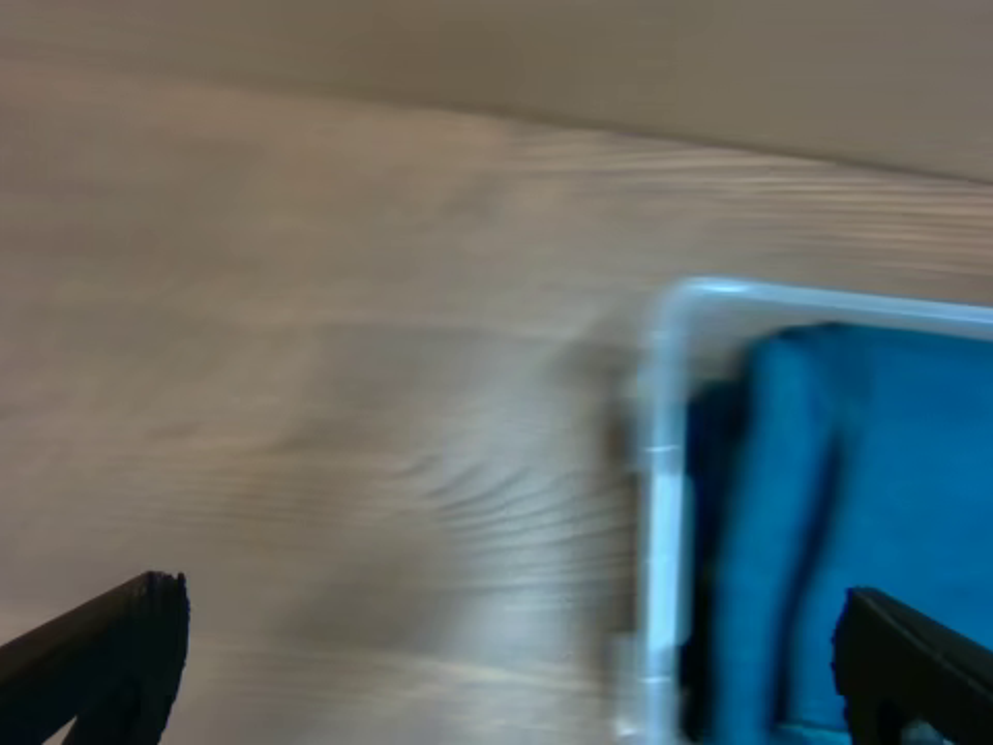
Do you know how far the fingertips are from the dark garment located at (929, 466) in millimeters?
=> 291 millimeters
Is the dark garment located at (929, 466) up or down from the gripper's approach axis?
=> down
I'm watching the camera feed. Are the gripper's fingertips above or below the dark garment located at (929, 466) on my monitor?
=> below
